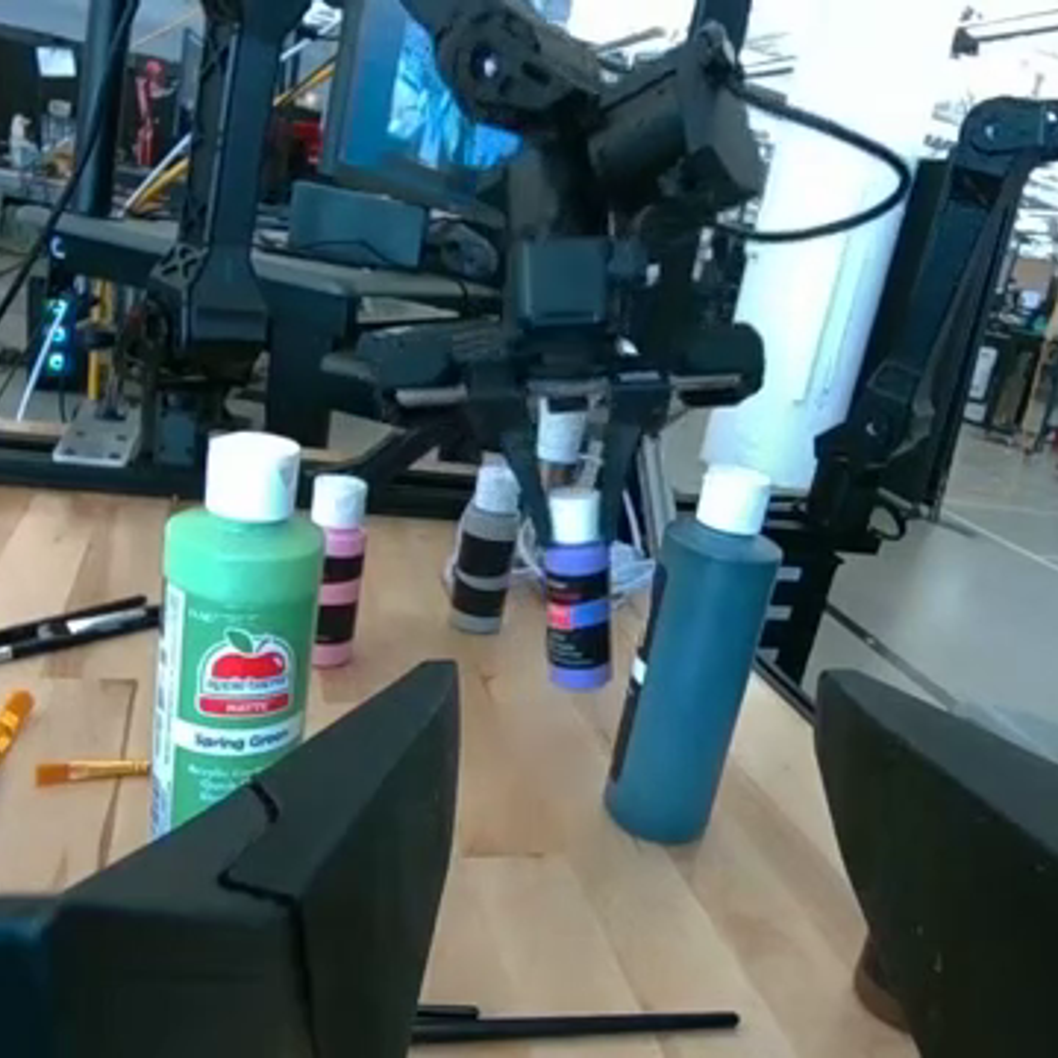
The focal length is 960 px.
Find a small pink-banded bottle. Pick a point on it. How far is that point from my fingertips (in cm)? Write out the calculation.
Where the fingertips would meet: pixel (643, 705), depth ≈ 11.0 cm
Small pink-banded bottle: pixel (342, 495), depth ≈ 49.8 cm
Ahead = object depth - fingertip depth = 49.8 - 11.0 = 38.8 cm
Right of the fingertips ≈ -12.1 cm
Down from the fingertips ≈ -4.2 cm
Distance = sqrt(ahead^2 + right^2 + down^2) = sqrt(38.8^2 + (-12.1)^2 + (-4.2)^2) = 40.9 cm
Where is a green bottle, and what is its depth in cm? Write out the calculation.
Location: (242, 562)
Opposite edges: (162, 632), (312, 641)
Apparent span = sqrt((312 - 162)^2 + (641 - 632)^2) = 150 px
Real span ≈ 4.6 cm
Distance from the camera = focal length * real span / apparent span = 960 * 4.6 / 150 = 29.4 cm
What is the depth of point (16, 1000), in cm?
3.6
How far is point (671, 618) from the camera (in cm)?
38.4
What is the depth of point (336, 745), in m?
0.083
